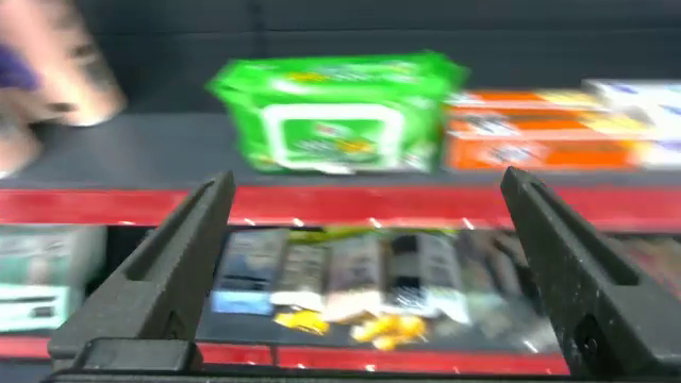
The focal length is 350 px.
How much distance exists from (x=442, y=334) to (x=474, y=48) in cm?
59.7

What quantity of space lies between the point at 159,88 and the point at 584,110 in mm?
562

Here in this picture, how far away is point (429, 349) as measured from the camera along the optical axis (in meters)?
0.78

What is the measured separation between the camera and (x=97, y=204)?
0.38 metres

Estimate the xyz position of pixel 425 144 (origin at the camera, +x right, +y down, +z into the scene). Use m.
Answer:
(0.086, -0.047, 0.353)

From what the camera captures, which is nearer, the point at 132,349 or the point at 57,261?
the point at 132,349

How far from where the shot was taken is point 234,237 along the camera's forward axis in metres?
0.82

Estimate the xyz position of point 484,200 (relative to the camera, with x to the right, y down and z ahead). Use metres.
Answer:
(0.160, 0.011, 0.385)

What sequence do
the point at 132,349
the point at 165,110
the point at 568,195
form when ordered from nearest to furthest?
the point at 132,349 < the point at 568,195 < the point at 165,110

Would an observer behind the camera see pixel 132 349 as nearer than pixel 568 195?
Yes

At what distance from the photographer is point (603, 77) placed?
1.749 ft

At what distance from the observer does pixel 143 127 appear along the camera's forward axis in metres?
0.46

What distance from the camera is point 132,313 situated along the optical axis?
0.233 ft

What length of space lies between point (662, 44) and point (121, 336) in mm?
801

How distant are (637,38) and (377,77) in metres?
0.53

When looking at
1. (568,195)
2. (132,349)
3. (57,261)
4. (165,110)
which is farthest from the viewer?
(57,261)

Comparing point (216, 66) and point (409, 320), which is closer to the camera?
point (216, 66)

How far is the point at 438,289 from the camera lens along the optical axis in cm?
73.8

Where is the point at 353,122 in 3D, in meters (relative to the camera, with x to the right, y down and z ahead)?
(0.013, -0.063, 0.327)

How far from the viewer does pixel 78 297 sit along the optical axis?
0.73 meters

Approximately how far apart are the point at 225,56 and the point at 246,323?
0.53 meters

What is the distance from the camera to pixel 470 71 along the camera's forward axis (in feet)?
1.80

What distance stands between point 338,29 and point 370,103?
0.30m
